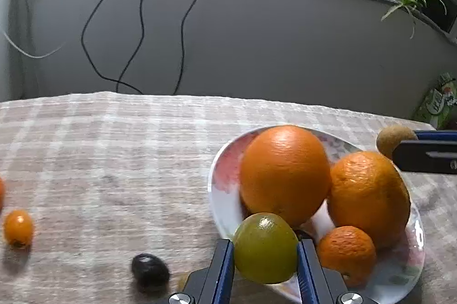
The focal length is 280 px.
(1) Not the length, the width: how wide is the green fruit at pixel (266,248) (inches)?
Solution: 1.0 inches
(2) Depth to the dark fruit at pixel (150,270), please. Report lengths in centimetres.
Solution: 14.3 centimetres
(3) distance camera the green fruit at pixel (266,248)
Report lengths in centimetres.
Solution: 11.0 centimetres
